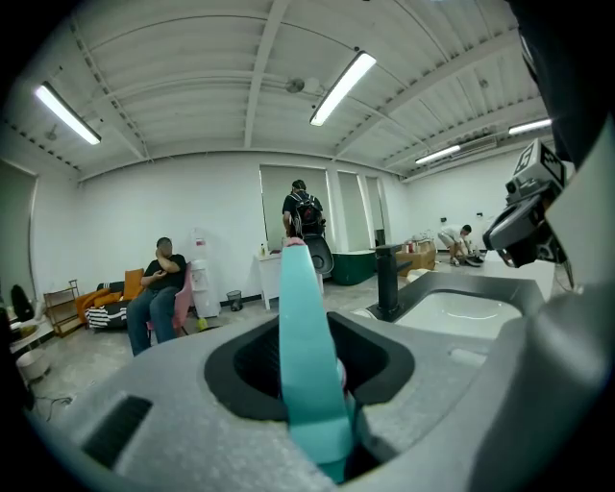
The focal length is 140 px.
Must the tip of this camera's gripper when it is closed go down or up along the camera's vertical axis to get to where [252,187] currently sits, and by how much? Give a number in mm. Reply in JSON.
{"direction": "up", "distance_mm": 1066}

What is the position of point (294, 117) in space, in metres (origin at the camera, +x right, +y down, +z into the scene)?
(-0.215, -2.034, 1.917)

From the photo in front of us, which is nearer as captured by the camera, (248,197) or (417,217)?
(248,197)

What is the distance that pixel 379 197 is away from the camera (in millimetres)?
4119

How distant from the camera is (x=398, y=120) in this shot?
6.372 ft

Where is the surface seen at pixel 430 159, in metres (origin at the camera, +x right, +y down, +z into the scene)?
(3.152, -2.164, 2.761)

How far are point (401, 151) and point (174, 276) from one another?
5183 mm

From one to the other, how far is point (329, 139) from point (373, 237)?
8.829 feet

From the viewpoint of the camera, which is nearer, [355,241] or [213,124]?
[213,124]

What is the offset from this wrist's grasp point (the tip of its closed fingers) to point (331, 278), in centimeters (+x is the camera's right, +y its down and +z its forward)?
(49.2, 71.2, 293.2)

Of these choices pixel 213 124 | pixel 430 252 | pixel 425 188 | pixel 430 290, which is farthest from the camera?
pixel 425 188

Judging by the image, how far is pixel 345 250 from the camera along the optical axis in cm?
332.9

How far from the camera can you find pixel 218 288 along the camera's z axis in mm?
2137

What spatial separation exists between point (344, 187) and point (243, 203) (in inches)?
96.02

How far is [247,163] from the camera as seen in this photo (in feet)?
8.02

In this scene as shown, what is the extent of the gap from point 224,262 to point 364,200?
11.900 ft

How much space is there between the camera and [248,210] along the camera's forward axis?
2441 millimetres

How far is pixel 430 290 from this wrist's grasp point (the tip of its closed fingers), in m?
0.56

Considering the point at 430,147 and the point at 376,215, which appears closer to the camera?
the point at 430,147

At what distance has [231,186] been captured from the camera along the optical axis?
231.7 centimetres

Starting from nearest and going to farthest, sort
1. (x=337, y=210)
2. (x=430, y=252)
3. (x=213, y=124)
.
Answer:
1. (x=213, y=124)
2. (x=430, y=252)
3. (x=337, y=210)

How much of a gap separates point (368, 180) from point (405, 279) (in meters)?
3.01

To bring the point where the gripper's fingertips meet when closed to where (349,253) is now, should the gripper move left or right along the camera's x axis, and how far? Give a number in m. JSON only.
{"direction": "right", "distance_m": 0.874}

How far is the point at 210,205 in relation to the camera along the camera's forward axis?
2162 mm

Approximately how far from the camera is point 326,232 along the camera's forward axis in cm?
328.5

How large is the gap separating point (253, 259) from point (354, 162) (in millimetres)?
3549

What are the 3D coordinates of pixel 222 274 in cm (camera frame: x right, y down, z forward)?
(-142.6, 53.1, 219.1)
